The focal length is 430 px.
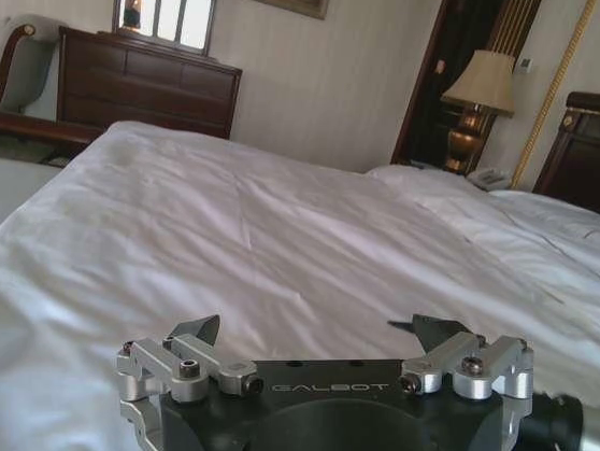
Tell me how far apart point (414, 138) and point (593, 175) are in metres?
1.879

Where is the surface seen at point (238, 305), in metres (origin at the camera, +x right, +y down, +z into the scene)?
(-0.086, 0.110, 0.588)

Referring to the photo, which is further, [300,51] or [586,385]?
[300,51]

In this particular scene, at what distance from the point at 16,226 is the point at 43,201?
13.4 centimetres

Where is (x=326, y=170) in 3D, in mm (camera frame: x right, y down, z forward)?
(103, -214, 1665)

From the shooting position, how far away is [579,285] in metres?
0.962

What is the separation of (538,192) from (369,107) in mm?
1825

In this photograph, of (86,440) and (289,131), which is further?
(289,131)

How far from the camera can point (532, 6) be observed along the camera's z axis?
255.4cm

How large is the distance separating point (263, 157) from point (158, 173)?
0.532 m

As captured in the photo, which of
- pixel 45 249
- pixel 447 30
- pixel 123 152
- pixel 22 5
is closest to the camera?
pixel 45 249

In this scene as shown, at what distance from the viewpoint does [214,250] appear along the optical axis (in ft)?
2.390

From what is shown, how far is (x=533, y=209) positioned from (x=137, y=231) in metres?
1.693

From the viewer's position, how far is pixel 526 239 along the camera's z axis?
114.0cm

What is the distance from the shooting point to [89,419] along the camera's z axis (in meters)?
0.364

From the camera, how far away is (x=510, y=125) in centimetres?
261.0

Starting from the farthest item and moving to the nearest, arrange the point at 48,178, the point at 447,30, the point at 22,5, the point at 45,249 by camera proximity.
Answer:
the point at 447,30 → the point at 22,5 → the point at 48,178 → the point at 45,249

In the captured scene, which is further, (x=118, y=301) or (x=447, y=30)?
(x=447, y=30)

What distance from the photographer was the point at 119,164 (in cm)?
108.0

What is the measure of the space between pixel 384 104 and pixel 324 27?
2.757 ft

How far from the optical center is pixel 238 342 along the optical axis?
20.64 inches

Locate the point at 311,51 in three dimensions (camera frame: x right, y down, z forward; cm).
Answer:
(9.2, -141.7, 344.8)

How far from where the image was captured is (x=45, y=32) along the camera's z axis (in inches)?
96.43
